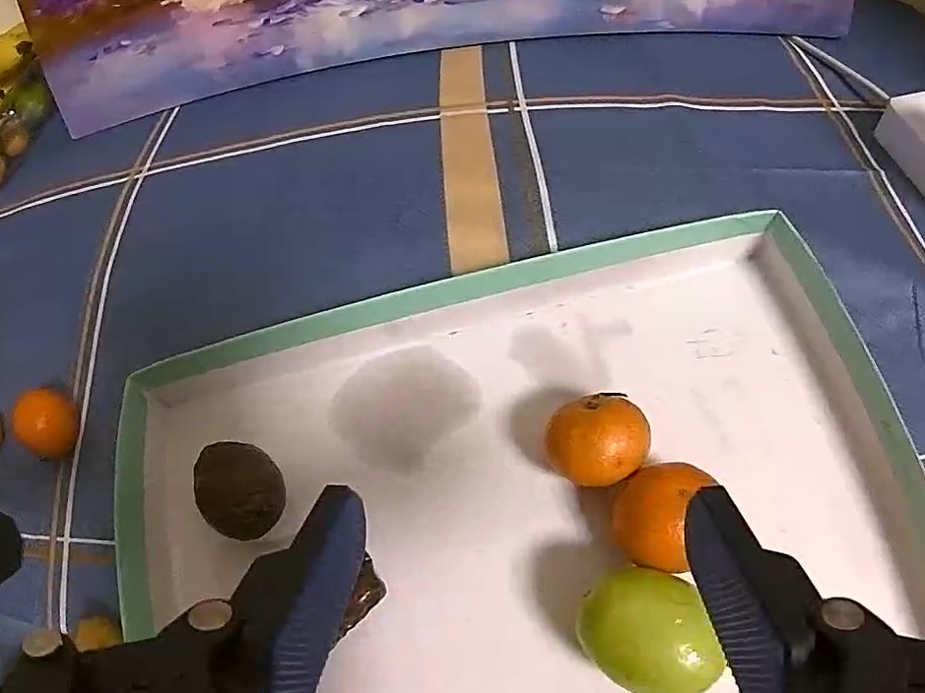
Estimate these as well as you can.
(1) If the power strip at 919,133 stays put and the tangerine at 597,439 is nudged so they separate, which way is the tangerine at 597,439 nudged, left or right, as the camera sees it?
Solution: left
(2) If a caption for this image read 'the power strip at 919,133 is on the right, the tangerine at 597,439 is on the left', would the caption contain an error?
Solution: no
(3) Hooking the green fruit at 646,630 and towing it rightward across the picture would take it which way, away from the centre or toward the centre?
Solution: away from the centre
(4) If the camera were level and pointing due north, would the green fruit at 646,630 be toward the west or east?
Solution: east
(5) Suppose a radar at the camera lens pinged once. Would the echo off the green fruit at 646,630 arrive after the echo off the power strip at 919,133?
Solution: no
